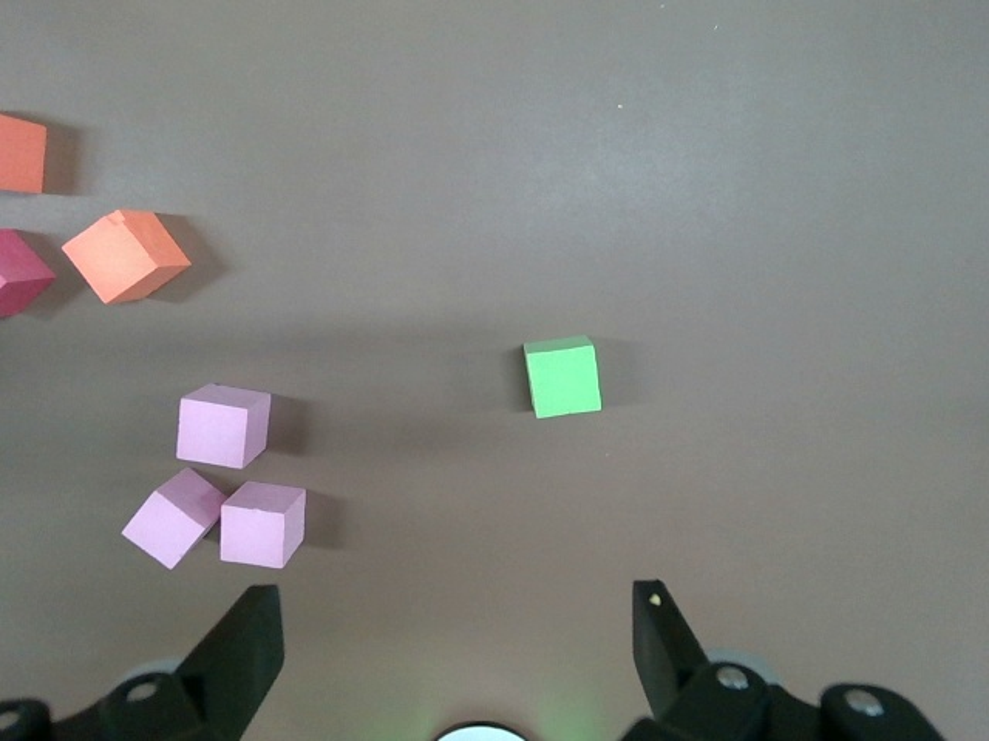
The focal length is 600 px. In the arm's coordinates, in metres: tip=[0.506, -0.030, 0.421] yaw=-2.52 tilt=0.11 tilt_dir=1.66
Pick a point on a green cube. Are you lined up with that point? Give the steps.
Green cube: pixel (560, 378)
Where the gripper would land: (506, 341)
Error right in the image ~ 0.048 m
Error up in the image ~ -0.024 m
Image right, in the arm's axes = (cos(yaw), sin(yaw)) = (cos(-2.52), sin(-2.52)) = (-0.813, -0.582)
Image up, in the arm's axes = (-sin(yaw), cos(yaw)) = (0.582, -0.813)
Move = error right * image right + error up * image up = 0.048 * (-0.813, -0.582) + (-0.024) * (0.582, -0.813) = (-0.053, -0.008) m
Goal = tip + move = (0.506, -0.030) + (-0.053, -0.008) = (0.453, -0.038) m
Distance to move = sqrt((-0.053)**2 + (-0.008)**2) = 0.054 m
Lined up (within 0.02 m)? 0.054 >= 0.02, so no
